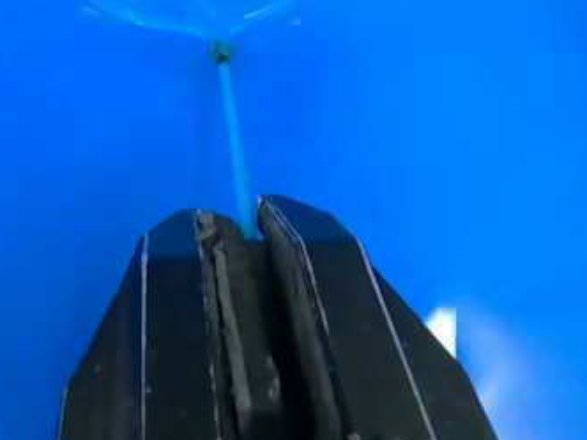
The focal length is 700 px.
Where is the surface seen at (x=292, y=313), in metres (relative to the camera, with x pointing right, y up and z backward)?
(0.000, -0.009, -0.069)

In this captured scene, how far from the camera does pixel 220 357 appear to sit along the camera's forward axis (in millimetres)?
65

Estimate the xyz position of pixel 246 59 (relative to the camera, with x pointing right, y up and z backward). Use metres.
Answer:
(-0.010, 0.033, -0.140)

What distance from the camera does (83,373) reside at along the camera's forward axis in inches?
2.44

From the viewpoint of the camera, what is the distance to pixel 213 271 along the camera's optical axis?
7.5cm

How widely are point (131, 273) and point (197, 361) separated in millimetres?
14

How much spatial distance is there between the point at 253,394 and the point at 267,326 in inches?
0.42

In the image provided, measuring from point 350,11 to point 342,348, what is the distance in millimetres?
102

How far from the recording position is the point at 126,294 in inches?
2.68

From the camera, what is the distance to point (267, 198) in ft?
0.287

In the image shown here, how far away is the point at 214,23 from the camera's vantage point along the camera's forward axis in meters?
0.141

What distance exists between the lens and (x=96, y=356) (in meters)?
0.063

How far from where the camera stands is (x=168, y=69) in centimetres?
13.8

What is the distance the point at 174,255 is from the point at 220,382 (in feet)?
0.053

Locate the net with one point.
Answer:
(228, 117)
